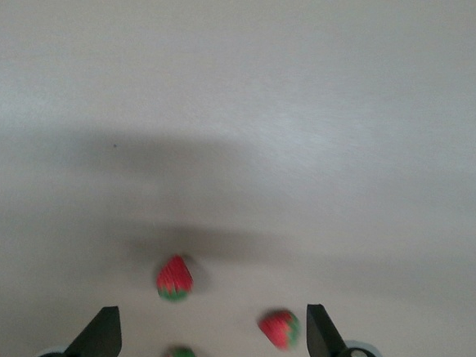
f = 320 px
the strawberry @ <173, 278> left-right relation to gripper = Left.
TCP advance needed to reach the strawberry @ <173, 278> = 10 centimeters.
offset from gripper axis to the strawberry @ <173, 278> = Left: 4 centimeters / down: 2 centimeters.
